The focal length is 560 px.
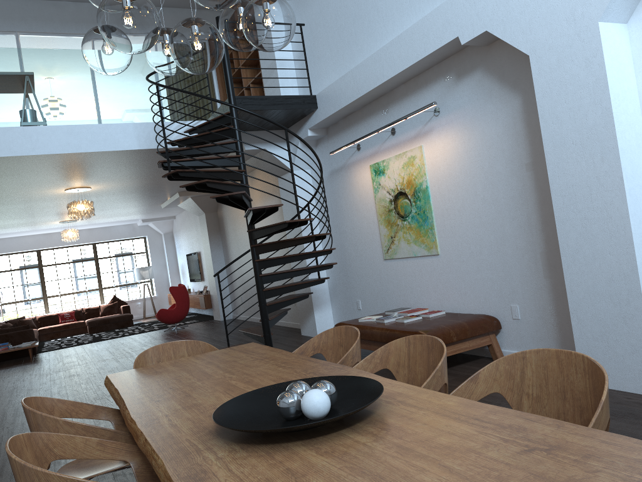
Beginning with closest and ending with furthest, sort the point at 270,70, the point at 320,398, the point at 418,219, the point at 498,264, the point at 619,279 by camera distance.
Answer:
the point at 320,398
the point at 619,279
the point at 498,264
the point at 418,219
the point at 270,70

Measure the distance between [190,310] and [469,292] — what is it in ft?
41.6

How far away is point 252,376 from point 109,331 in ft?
43.3

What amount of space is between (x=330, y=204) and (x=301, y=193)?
56 centimetres

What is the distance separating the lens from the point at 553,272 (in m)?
4.70

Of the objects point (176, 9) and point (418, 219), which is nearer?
point (418, 219)

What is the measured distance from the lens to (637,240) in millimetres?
3735

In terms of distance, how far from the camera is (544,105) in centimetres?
421

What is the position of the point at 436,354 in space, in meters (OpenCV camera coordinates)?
(0.54, 0.53, 2.57)

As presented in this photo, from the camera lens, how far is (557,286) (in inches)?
185

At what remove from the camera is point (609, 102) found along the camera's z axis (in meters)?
3.74

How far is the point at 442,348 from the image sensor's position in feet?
8.16

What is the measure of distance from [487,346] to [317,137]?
3.90 metres

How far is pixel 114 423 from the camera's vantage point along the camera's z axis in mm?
2990

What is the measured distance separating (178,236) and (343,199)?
10503 mm

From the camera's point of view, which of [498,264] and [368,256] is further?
[368,256]

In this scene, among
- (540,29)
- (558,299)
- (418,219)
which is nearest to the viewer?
(540,29)

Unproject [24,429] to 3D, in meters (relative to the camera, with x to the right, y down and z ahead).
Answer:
(-2.91, 1.85, 5.47)

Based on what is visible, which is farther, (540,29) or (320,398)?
(540,29)

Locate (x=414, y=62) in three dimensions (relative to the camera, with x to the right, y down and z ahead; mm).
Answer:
(928, -1765, 5502)

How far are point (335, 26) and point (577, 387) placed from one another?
6380 mm

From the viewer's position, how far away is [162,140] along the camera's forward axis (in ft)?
23.0

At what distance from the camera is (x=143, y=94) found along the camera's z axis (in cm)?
754
